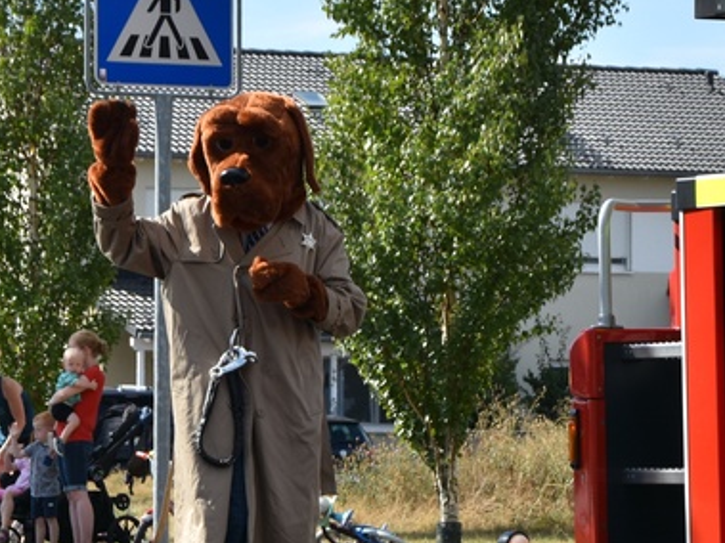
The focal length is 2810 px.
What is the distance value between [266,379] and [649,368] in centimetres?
266

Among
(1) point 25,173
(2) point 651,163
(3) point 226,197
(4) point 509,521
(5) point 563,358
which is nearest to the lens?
(3) point 226,197

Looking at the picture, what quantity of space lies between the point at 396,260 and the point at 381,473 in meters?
2.91

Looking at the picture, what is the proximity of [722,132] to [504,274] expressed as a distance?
4036cm

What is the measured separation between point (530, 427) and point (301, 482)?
22014 millimetres

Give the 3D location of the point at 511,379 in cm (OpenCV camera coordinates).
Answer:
(227, 164, 4273)

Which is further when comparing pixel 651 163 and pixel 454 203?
pixel 651 163

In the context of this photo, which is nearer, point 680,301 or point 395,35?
point 680,301

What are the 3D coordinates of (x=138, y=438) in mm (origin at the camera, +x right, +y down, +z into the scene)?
(-3326, 2488, 41711)

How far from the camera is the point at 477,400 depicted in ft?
95.9

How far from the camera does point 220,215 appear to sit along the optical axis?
30.4 ft

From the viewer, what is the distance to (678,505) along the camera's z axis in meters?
6.75

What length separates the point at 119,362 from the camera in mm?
59203

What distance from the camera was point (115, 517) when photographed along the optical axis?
76.5 ft

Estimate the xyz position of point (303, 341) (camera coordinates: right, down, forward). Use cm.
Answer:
(-20, 23, 941)

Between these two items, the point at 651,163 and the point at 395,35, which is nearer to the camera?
the point at 395,35

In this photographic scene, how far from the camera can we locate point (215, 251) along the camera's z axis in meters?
9.37

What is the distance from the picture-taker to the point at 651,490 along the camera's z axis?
6.80 m

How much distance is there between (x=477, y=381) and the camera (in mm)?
29194

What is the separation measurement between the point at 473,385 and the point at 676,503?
73.6 ft

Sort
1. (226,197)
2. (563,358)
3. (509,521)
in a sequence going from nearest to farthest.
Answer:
(226,197)
(509,521)
(563,358)

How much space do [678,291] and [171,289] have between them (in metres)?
3.16

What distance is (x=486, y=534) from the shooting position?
2834cm
